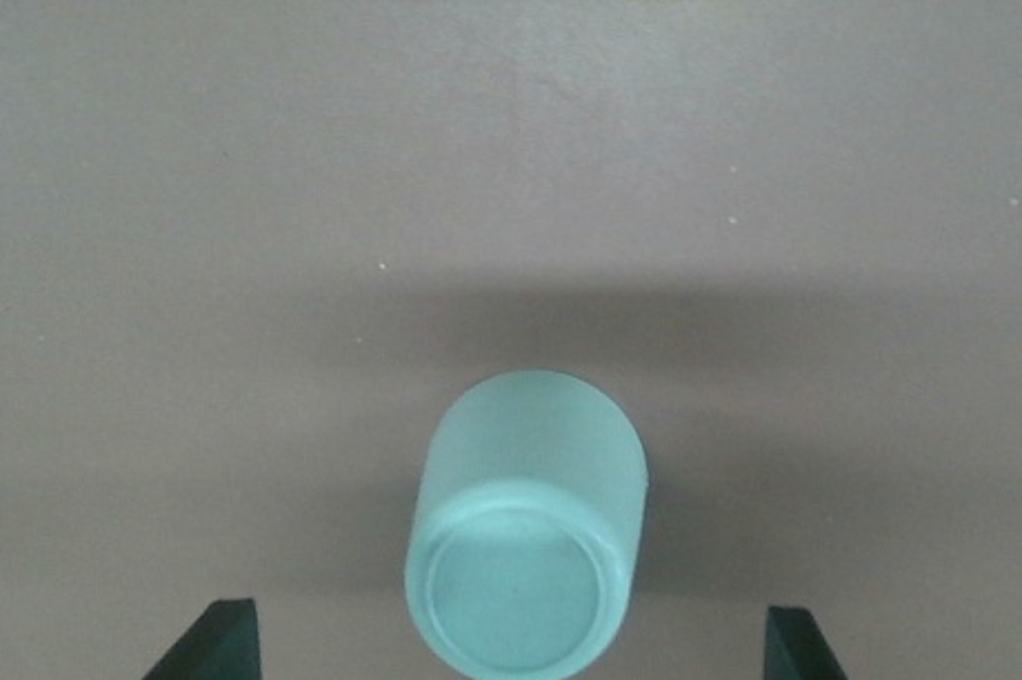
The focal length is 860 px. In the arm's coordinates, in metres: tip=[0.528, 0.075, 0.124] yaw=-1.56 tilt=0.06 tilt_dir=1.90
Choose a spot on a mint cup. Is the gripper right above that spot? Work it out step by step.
Mint cup: at (527, 530)
Spot straight below the gripper: (539, 540)
Offset right in the picture: about -0.002 m
Offset up in the picture: about 0.002 m
Picture right, in the arm's axes = (cos(yaw), sin(yaw)) = (cos(-1.56), sin(-1.56)) = (0.011, -1.000)
Picture up, in the arm's axes = (-sin(yaw), cos(yaw)) = (1.000, 0.011)
Move = offset right * picture right + offset up * picture up = -0.002 * (0.011, -1.000) + 0.002 * (1.000, 0.011) = (0.002, 0.002) m
Goal = tip + move = (0.528, 0.075) + (0.002, 0.002) = (0.530, 0.077) m
Distance to move = sqrt(0.002^2 + 0.002^2) = 0.003 m
Lined up (within 0.02 m)? 0.003 < 0.02, so yes
